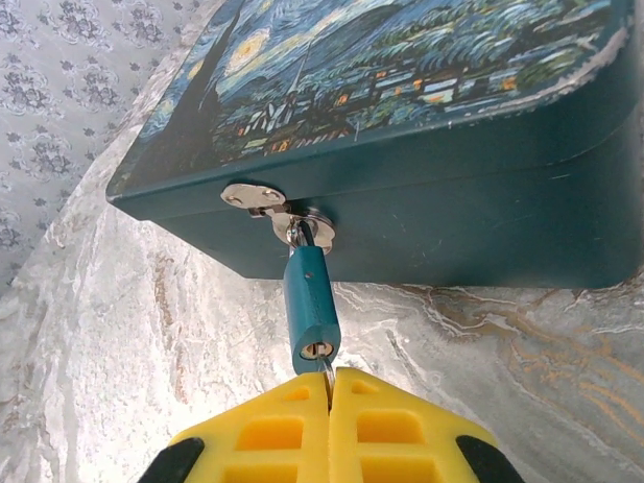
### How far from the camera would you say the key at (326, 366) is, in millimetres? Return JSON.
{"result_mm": 94}

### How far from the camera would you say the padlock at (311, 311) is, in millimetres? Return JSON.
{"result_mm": 91}

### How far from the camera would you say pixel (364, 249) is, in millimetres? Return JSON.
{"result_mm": 133}

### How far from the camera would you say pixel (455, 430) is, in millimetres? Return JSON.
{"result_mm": 65}

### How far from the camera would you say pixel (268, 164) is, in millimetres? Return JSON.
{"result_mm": 100}

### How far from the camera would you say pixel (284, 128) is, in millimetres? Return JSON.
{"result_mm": 105}

